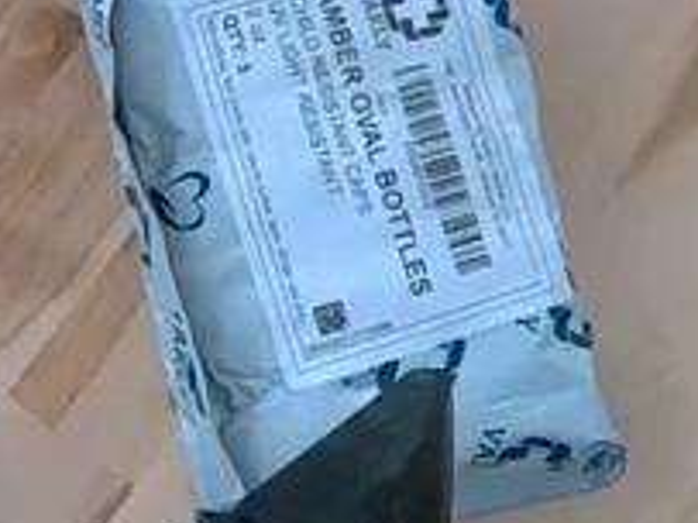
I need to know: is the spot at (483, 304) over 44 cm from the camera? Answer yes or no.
No.

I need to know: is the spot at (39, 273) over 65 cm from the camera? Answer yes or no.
No.

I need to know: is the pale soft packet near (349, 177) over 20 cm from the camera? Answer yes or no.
Yes.

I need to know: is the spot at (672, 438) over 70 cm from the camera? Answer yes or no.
No.

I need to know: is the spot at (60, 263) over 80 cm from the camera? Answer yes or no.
No.

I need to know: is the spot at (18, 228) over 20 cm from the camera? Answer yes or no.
Yes.

